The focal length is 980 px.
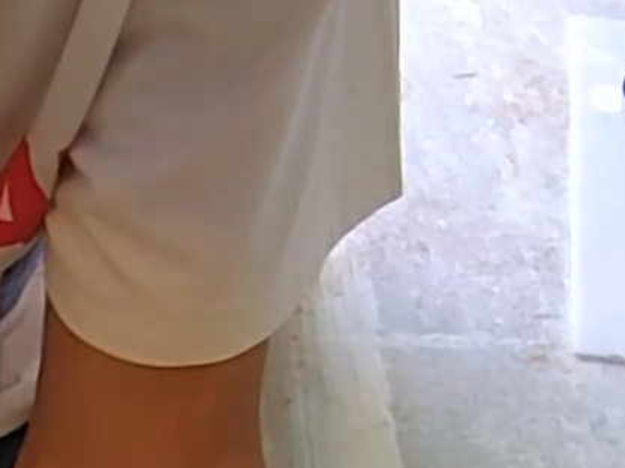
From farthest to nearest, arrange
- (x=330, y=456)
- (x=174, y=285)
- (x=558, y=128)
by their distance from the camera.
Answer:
1. (x=558, y=128)
2. (x=330, y=456)
3. (x=174, y=285)

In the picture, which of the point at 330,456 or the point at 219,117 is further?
the point at 330,456

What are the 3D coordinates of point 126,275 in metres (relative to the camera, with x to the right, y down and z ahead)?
(-0.048, 0.011, 0.258)

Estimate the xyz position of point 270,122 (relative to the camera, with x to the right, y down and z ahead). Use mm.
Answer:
(-10, -28, 245)

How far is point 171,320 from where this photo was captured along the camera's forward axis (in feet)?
0.861

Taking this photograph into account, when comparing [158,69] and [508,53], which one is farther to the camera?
[508,53]

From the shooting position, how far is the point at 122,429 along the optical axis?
0.925 feet

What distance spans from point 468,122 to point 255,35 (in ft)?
1.157

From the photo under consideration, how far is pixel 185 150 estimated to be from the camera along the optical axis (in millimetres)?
245

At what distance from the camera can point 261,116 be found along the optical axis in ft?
0.798

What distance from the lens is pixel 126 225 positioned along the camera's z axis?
252 mm

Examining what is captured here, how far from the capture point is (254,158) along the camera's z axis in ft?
0.814

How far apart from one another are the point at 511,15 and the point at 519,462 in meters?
0.350

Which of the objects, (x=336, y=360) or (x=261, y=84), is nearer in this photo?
(x=261, y=84)

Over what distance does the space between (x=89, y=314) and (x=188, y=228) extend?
0.131ft

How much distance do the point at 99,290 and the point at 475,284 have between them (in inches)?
10.09

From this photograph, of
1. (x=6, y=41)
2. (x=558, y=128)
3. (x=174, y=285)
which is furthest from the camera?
(x=558, y=128)

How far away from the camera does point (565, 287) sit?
47.5cm

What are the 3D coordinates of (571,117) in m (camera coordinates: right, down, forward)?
(0.157, -0.070, 0.579)

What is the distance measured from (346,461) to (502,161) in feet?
0.696

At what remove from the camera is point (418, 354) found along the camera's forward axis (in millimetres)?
450

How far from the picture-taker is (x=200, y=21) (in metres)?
0.236

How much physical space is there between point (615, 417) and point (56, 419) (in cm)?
24.6
